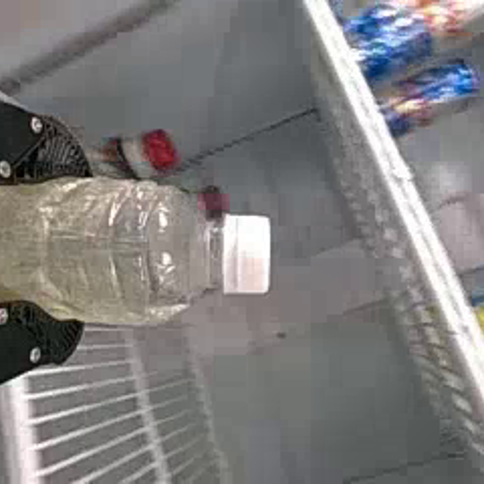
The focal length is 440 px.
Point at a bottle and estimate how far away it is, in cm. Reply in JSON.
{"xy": [101, 247], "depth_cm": 14.4}
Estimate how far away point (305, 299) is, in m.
0.580
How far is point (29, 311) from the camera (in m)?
0.151
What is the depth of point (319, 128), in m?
0.637
